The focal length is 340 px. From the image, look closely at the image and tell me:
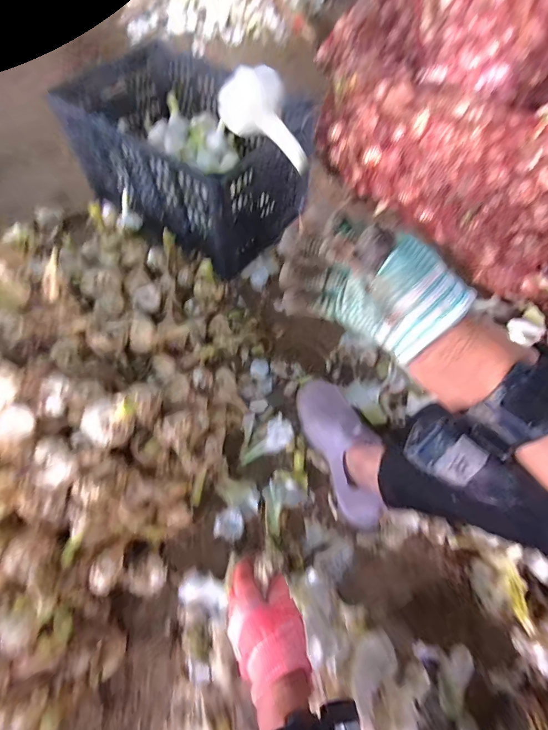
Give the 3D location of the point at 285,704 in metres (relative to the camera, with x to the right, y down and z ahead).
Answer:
(0.009, 0.283, 0.282)

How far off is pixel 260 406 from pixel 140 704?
1.389 ft

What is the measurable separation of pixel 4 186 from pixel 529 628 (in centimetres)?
139.8

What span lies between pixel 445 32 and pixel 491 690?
48.40 inches

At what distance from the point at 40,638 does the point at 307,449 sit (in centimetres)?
40.5

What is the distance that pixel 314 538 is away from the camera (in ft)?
1.691

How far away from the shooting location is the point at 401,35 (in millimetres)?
987

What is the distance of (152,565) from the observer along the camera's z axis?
18.48 inches

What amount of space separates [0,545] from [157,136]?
84.0 centimetres

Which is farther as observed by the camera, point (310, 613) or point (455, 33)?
point (455, 33)

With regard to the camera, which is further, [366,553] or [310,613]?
[366,553]

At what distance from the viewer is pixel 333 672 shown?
39.2 centimetres

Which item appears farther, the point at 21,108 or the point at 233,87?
the point at 21,108

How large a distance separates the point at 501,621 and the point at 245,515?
15.10 inches

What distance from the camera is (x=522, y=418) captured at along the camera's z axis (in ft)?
0.640

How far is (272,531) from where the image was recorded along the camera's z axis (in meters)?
0.508

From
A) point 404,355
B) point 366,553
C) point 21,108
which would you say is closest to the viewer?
point 404,355

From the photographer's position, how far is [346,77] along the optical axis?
76.4 centimetres

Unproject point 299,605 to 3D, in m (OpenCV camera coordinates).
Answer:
(0.033, 0.313, 0.441)

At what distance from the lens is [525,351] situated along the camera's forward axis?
20.2 cm

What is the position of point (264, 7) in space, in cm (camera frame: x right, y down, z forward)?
(-3.4, -127.0, 120.5)

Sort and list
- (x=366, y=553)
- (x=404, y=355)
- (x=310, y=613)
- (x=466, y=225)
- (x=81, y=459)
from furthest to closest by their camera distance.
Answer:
(x=466, y=225)
(x=366, y=553)
(x=310, y=613)
(x=81, y=459)
(x=404, y=355)

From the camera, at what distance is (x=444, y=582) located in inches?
19.71
